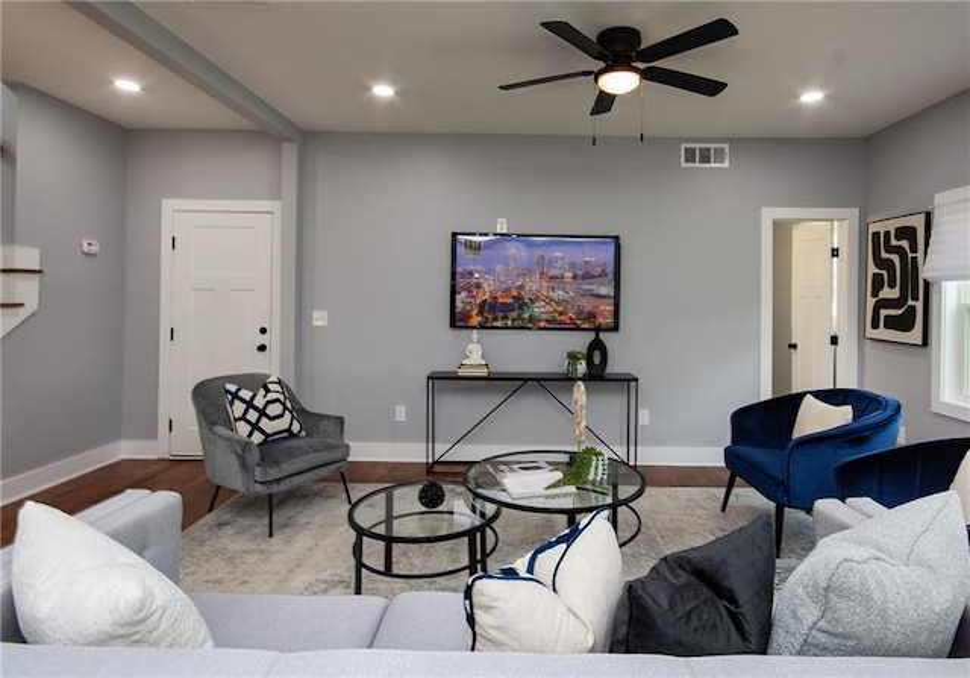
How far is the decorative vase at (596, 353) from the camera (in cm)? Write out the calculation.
Edges: (597, 329), (596, 377)
Real size: about 37.5 cm
Size in pixels = sqrt((597 - 596)^2 + (377 - 329)^2) = 48 px
Focal length: about 560 px
Distance = focal length * real size / size in pixels = 560 * 37.5 / 48 = 437.5 cm
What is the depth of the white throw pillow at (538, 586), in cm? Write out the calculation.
Edges: (466, 583), (624, 583)
Real size: about 27.6 cm
Size in pixels = 624 - 466 = 158 px
Distance = focal length * real size / size in pixels = 560 * 27.6 / 158 = 97.8 cm
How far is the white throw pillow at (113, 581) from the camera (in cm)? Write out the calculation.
Edges: (17, 621), (206, 622)
Real size: about 33.9 cm
Size in pixels = sqrt((206 - 17)^2 + (622 - 621)^2) = 189 px
Distance = focal length * real size / size in pixels = 560 * 33.9 / 189 = 100.4 cm
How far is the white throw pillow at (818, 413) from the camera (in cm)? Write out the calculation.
Edges: (792, 429), (853, 413)
Real size: about 34.8 cm
Size in pixels = sqrt((853 - 792)^2 + (429 - 413)^2) = 63 px
Distance = focal length * real size / size in pixels = 560 * 34.8 / 63 = 309.3 cm
